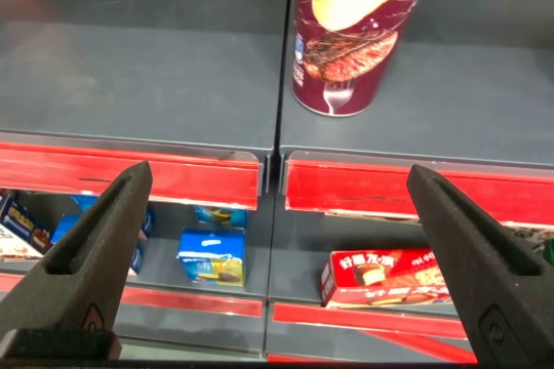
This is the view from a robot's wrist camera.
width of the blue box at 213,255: 0.10 metres
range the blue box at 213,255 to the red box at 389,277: 0.25 metres
